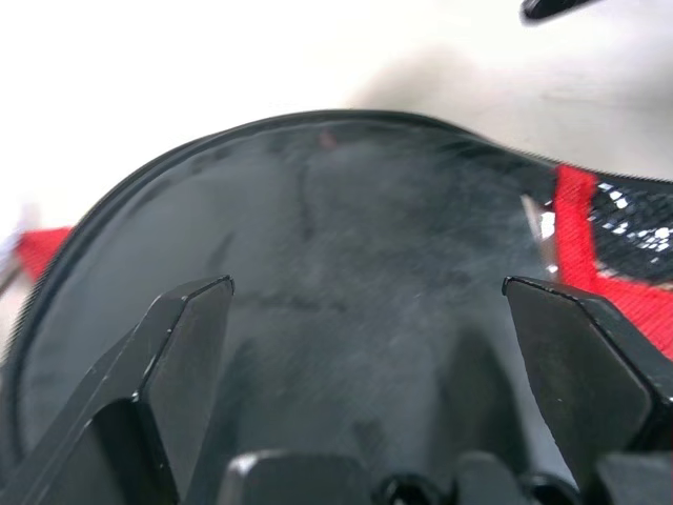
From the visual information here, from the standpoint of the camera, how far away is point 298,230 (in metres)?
0.142

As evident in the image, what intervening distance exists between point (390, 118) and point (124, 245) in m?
0.110

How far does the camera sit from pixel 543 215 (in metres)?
0.135

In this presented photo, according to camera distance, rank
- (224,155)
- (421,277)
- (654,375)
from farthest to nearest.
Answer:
1. (224,155)
2. (421,277)
3. (654,375)

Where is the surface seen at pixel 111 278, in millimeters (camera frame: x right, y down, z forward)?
(-75, 8, 137)

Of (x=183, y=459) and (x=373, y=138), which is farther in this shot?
(x=373, y=138)

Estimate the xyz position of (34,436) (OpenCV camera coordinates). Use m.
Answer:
(-0.079, 0.048, 0.107)

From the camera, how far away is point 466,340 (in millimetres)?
117

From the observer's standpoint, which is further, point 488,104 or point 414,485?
point 488,104

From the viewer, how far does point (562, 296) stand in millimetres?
81

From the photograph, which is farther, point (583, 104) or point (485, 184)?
point (583, 104)

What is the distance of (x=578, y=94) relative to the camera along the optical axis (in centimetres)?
19.6

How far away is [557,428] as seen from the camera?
0.261 feet

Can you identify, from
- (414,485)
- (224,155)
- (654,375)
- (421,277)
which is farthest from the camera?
(224,155)

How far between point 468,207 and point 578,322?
0.073 m

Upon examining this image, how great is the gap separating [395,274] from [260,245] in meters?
0.046

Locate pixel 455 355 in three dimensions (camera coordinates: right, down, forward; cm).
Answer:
(3.3, 2.8, 11.5)

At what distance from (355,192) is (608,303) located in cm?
9.0

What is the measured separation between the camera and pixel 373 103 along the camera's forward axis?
19.8 cm

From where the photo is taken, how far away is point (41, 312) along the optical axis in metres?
0.127

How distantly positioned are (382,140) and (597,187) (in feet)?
0.243

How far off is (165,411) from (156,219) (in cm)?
10.2

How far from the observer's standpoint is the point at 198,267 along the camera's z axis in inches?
5.45
